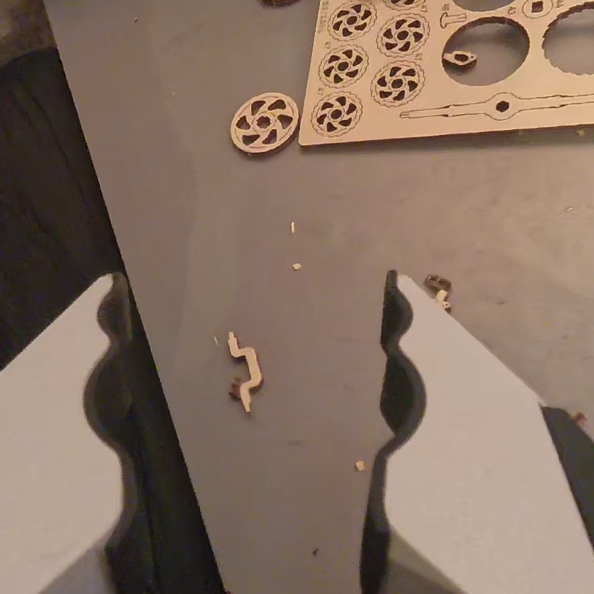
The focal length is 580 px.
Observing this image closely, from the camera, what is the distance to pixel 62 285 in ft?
0.842

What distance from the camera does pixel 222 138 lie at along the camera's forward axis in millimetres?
269

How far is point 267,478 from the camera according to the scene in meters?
0.201

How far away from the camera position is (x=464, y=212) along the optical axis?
0.223m

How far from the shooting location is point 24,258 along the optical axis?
26.6 centimetres

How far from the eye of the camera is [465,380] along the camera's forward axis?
9.8cm
